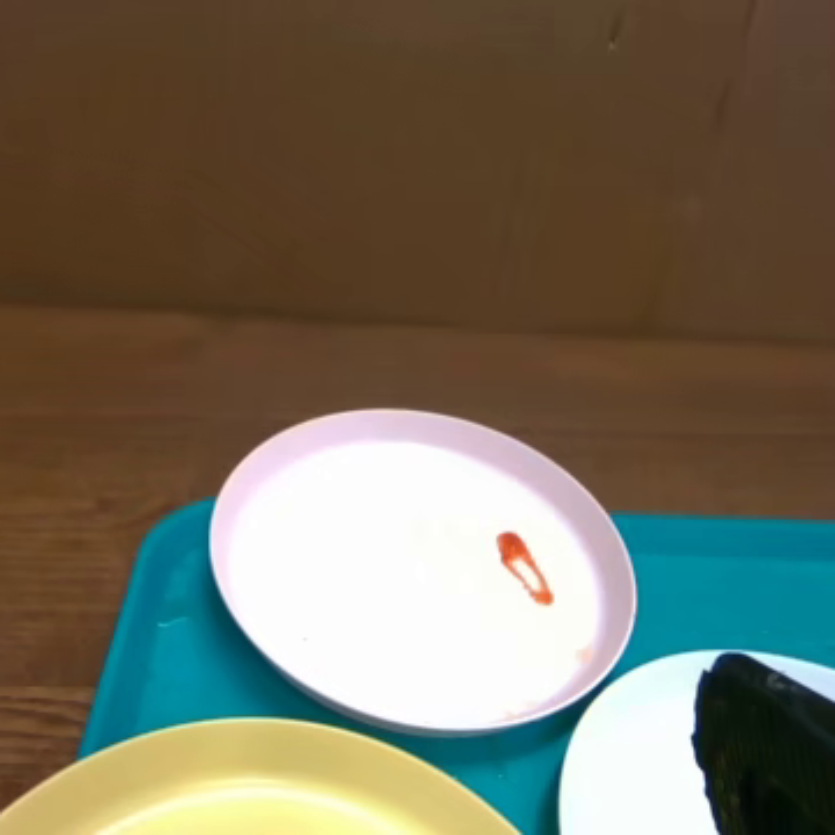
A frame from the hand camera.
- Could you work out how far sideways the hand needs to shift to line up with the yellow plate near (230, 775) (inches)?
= 1.3 to the left
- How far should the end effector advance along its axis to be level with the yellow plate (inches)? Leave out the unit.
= 3.7
